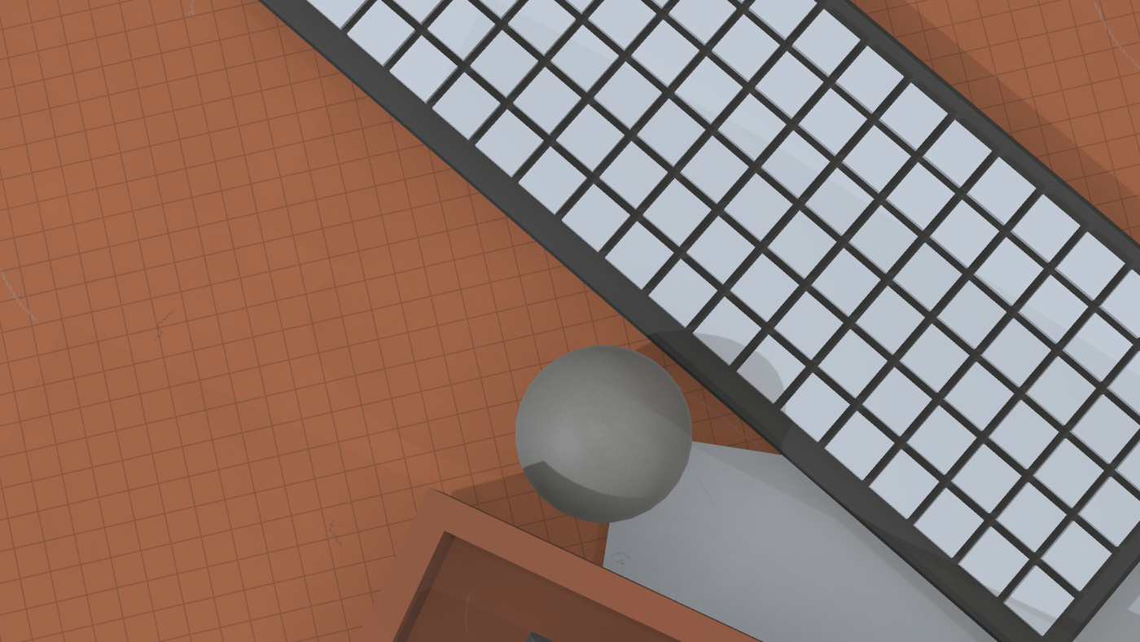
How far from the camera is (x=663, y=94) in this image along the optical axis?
26.22 inches

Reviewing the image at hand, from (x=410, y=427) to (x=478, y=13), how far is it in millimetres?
140

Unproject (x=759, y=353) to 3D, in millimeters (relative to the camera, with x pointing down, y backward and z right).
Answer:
(11, -654, 62)

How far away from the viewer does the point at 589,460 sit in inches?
24.10

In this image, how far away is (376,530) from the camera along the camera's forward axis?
0.67 m

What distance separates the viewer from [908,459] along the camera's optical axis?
65.0cm

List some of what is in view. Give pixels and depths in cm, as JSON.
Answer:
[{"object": "ball", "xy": [603, 433], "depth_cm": 61.1}]

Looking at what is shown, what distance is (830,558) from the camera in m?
0.66

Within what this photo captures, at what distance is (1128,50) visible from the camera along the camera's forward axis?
68.4cm

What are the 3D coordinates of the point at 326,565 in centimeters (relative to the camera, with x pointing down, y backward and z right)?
(8.1, -66.5, -8.1)

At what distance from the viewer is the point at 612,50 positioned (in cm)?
66.5

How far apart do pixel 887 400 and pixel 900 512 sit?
3.7 cm

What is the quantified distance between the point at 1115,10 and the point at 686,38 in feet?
0.49

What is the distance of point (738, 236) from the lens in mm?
658

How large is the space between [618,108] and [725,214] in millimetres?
50
